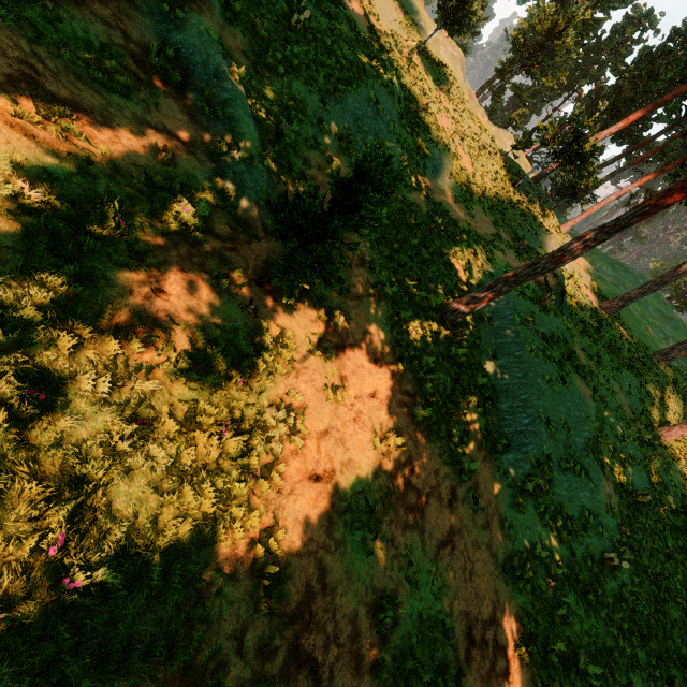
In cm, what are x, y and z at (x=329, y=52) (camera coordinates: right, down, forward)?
(-53, -1070, 1262)

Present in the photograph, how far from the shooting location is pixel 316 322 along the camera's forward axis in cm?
803

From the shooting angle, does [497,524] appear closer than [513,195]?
Yes

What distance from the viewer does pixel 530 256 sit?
23.4 metres

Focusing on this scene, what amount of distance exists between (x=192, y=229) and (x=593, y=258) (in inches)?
1928

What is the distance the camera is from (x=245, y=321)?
660cm

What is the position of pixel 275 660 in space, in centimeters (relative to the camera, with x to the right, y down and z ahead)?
(-93, 431, 467)

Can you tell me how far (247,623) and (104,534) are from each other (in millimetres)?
2187

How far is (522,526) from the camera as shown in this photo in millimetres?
10602

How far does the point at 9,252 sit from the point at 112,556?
3697 mm

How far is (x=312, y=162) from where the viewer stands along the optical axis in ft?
36.3

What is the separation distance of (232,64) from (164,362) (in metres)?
7.26

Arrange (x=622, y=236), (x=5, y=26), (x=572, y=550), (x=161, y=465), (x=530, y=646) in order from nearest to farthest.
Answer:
(x=161, y=465) < (x=5, y=26) < (x=530, y=646) < (x=572, y=550) < (x=622, y=236)

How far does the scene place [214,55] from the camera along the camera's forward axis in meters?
7.77

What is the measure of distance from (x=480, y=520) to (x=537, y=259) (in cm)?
803

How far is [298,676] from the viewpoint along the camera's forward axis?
4.84 meters

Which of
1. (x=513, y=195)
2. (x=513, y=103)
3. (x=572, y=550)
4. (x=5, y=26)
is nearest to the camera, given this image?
(x=5, y=26)

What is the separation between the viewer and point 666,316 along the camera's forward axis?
135 ft

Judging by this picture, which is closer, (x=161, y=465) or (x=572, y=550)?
(x=161, y=465)

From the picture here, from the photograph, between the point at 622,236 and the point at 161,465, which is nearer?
the point at 161,465

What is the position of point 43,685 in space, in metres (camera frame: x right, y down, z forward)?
(-2.69, 3.07, 3.08)

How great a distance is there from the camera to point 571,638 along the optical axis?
955 cm

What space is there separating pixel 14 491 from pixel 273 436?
323 cm
